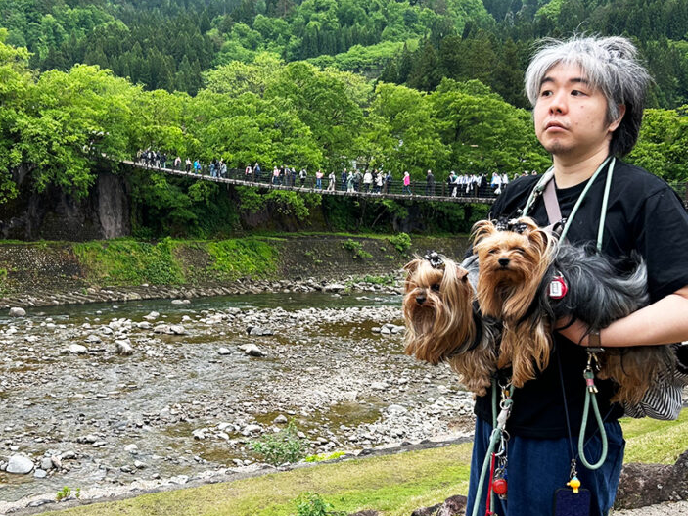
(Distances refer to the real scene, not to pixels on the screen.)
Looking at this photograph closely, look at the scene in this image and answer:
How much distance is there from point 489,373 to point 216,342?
633 inches

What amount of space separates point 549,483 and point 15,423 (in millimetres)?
10783

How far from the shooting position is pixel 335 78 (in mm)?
41444

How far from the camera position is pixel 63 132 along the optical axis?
27.8m

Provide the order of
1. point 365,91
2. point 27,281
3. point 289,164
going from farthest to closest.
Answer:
point 365,91
point 289,164
point 27,281

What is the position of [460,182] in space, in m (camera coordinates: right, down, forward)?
(5.97, -3.86, 34.77)

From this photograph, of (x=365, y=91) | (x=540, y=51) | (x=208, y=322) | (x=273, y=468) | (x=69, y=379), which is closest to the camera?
(x=540, y=51)

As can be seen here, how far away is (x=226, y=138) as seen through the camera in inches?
1328

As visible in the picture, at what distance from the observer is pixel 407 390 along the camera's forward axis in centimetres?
1286

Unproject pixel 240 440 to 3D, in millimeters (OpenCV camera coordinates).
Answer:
(-1491, 2637, 10091)

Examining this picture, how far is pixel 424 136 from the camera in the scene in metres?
39.9

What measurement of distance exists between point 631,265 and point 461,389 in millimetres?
11423

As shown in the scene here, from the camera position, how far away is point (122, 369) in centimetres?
1444

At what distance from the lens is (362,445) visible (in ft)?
32.8

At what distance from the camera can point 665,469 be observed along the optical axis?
4917 millimetres

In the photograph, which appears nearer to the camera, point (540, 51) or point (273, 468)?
point (540, 51)

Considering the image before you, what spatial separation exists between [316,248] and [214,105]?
370 inches

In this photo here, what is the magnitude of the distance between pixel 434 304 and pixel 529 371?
30 centimetres

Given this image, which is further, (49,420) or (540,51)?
(49,420)

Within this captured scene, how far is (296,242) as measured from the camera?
34676mm

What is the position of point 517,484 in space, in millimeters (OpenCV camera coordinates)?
(486, 634, 1892)

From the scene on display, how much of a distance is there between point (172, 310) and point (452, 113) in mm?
24664

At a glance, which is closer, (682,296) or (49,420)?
(682,296)
